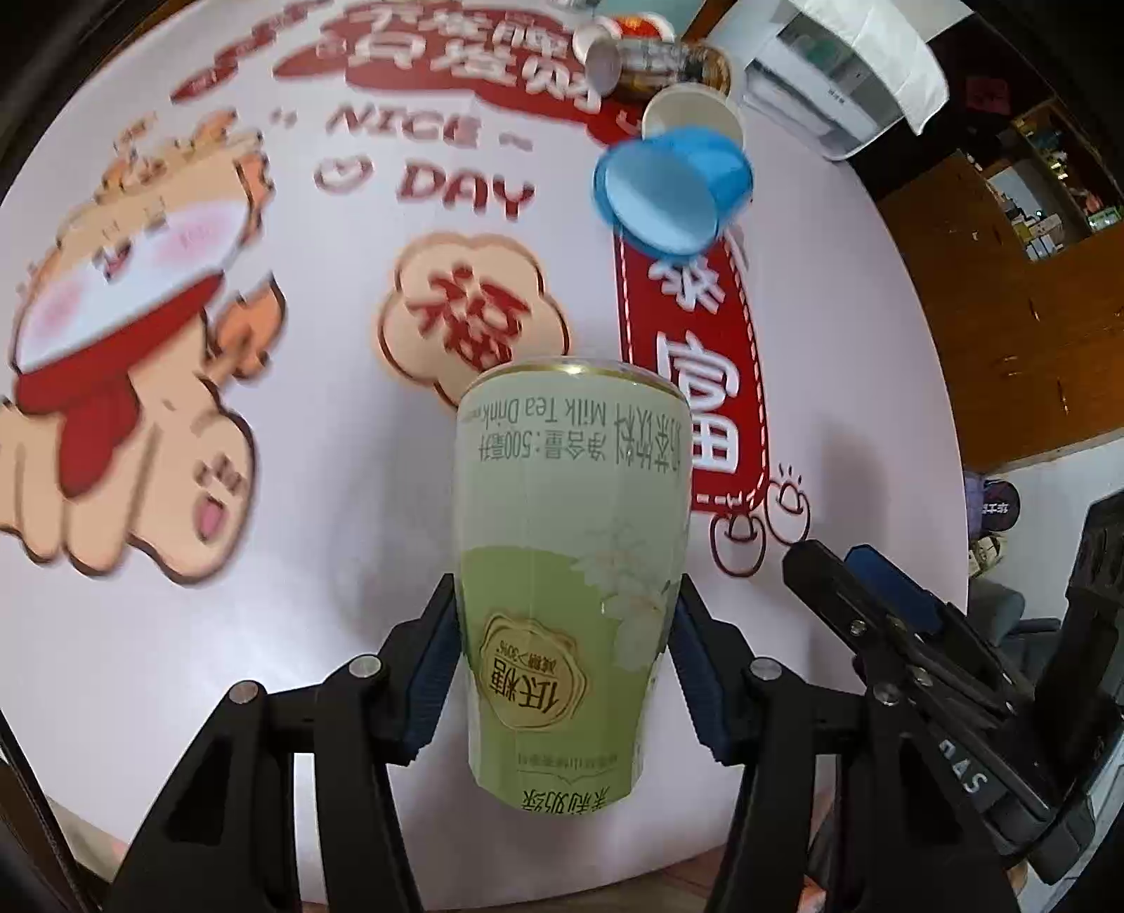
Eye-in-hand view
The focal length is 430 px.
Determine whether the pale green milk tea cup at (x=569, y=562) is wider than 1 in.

Yes

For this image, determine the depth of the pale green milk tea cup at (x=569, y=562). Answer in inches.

It's 3.0 in away.

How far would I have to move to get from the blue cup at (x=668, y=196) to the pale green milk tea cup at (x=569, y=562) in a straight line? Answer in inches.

That's roughly 7.7 in.

